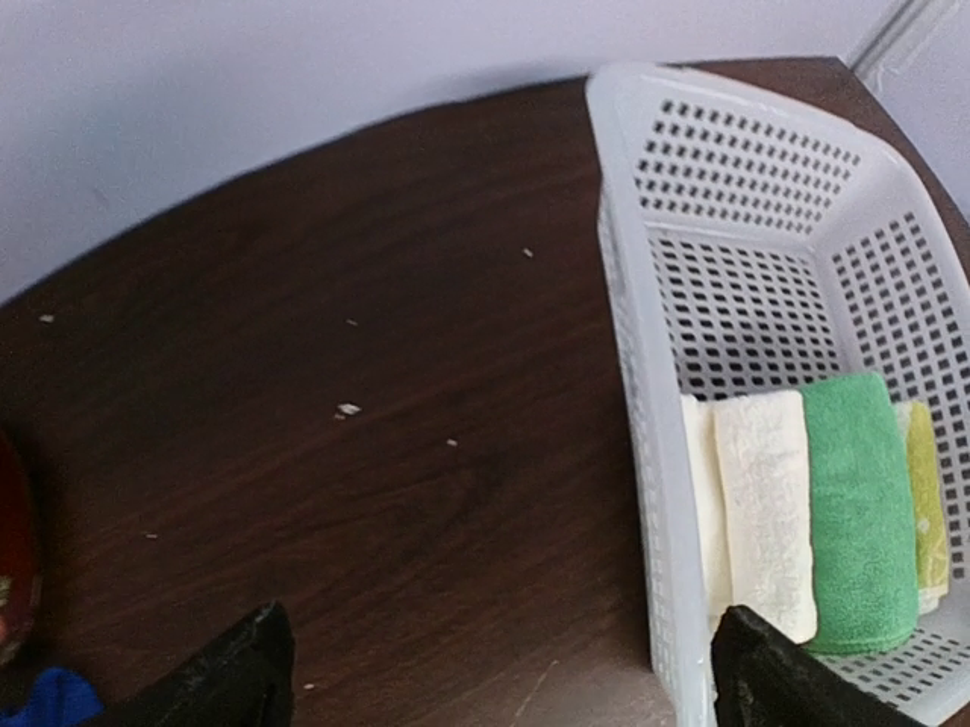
Say someone nudges the cream-white terry towel located at [699, 415] straight toward the middle of the picture. Would it slide right or left?
A. right
B. left
B
If you kept only the pixel columns with index below width / 2, would the part of the cream-white terry towel located at [699, 415] still be visible?
A. yes
B. no
B
